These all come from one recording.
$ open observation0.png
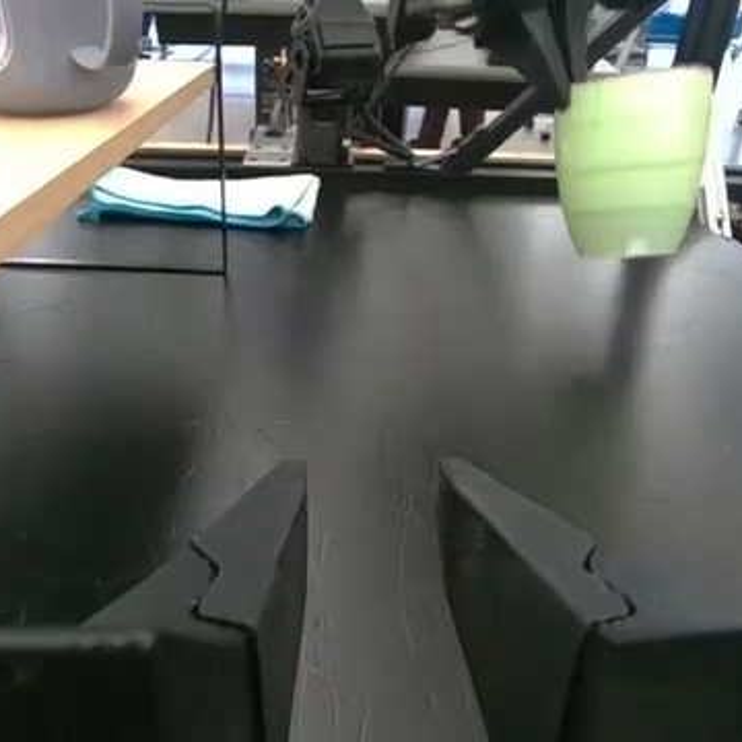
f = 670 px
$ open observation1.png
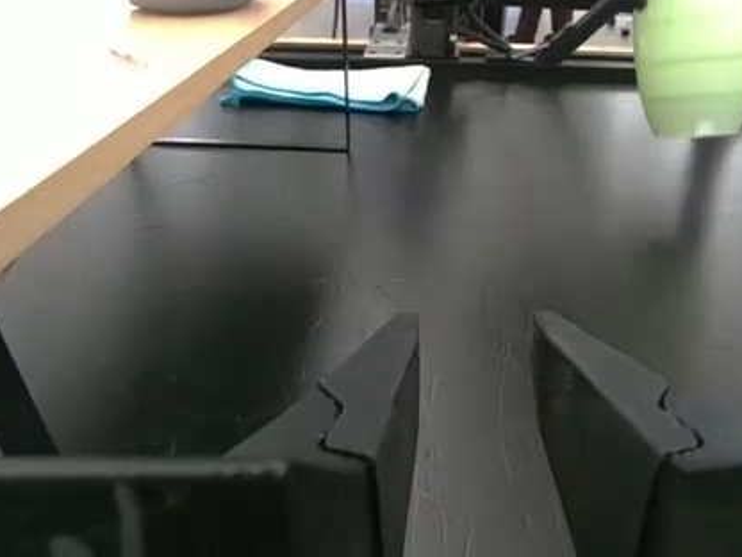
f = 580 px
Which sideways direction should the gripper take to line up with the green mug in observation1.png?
Right
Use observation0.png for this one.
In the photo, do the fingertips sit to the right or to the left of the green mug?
Left
